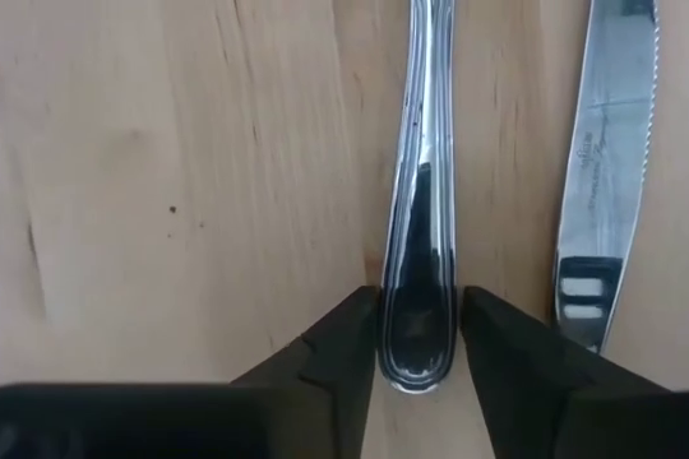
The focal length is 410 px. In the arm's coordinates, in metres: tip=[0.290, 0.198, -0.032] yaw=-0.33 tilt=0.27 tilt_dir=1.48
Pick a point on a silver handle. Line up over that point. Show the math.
Silver handle: at (417, 191)
Spot straight below the gripper: (428, 301)
Offset right in the image ≈ -0.002 m
Offset up in the image ≈ 0.029 m
Image right, in the arm's axes = (cos(yaw), sin(yaw)) = (cos(-0.33), sin(-0.33)) = (0.946, -0.324)
Image up, in the arm's axes = (-sin(yaw), cos(yaw)) = (0.324, 0.946)
Move = offset right · image right + offset up · image up = -0.002 · (0.946, -0.324) + 0.029 · (0.324, 0.946) = (0.008, 0.028) m
Target = tip + move = (0.290, 0.198) + (0.008, 0.028) = (0.298, 0.226) m
Length of the move = √(0.008² + 0.028²) = 0.029 m
Lined up already (within 0.02 m)? 0.029 ≥ 0.02, so no
